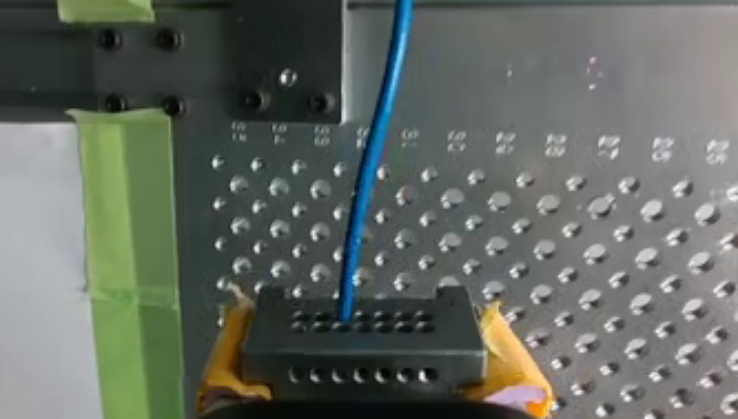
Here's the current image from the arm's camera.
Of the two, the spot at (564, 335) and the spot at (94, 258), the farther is the spot at (94, 258).
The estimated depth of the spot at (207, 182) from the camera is 32 centimeters.
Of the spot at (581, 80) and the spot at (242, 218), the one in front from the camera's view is the spot at (581, 80).
